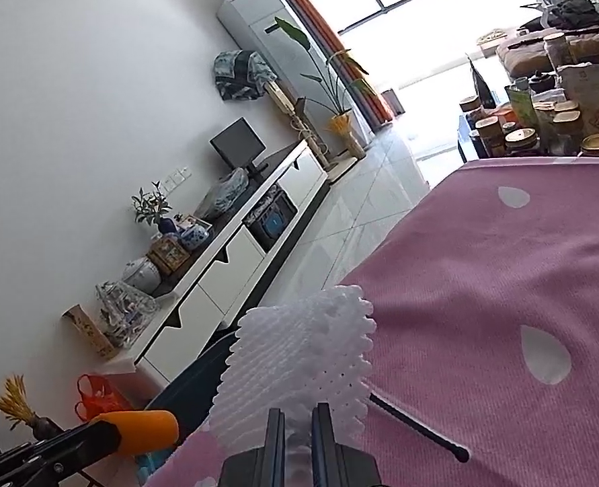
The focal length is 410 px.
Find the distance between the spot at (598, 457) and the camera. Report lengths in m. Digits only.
0.11

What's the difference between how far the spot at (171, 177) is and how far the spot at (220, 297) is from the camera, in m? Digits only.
0.42

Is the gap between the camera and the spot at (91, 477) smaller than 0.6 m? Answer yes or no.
No.

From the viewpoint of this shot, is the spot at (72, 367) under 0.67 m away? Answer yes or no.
No.

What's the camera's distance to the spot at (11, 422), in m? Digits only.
1.26

